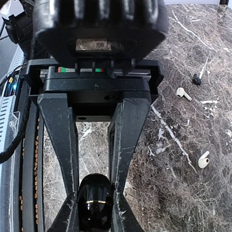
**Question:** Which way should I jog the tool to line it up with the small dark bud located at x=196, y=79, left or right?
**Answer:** Right

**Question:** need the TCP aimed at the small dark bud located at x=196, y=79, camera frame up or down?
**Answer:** Up

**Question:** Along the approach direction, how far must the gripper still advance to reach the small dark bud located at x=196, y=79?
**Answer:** About 22.7 centimeters

